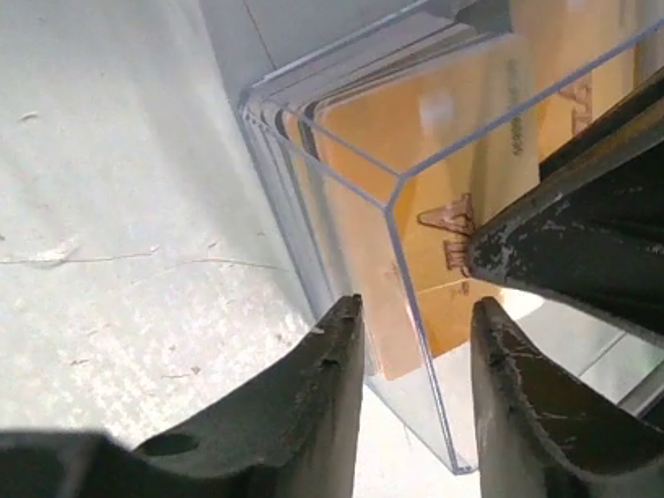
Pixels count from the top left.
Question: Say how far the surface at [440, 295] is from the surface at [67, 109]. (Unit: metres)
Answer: 0.10 metres

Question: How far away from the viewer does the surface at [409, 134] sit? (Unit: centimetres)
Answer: 16 centimetres

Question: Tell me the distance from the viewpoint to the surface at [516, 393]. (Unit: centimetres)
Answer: 9 centimetres

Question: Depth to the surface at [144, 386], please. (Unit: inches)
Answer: 7 inches

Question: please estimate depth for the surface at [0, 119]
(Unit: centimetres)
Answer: 14 centimetres

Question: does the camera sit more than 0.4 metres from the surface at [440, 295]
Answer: nope

